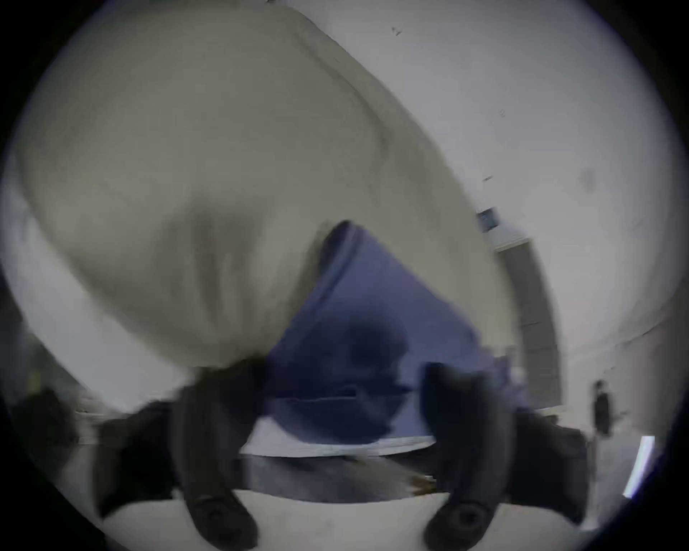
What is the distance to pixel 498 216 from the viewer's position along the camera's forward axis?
111.6cm

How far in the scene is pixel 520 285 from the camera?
99.3cm

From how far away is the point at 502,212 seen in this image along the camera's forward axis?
3.540 ft

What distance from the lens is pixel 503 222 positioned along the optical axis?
1135 mm

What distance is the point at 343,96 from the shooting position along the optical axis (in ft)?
0.760

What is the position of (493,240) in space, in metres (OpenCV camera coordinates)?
(1.134, -0.275, 1.281)

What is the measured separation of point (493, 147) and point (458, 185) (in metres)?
0.348

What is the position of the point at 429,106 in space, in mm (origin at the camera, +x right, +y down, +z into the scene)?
(420, -854, 726)

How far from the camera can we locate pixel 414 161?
0.353 metres

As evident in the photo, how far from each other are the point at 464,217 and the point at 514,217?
0.961 metres

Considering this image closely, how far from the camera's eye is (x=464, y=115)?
705 millimetres

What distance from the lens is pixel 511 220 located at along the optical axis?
3.599ft

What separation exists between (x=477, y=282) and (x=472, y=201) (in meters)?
0.984

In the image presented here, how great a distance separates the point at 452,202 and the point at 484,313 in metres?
0.313

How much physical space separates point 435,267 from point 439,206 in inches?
7.19

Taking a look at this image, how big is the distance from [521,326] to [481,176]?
2.996ft

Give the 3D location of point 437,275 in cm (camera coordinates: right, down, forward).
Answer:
(12.0, -0.1, 24.7)

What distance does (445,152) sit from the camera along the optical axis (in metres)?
0.908
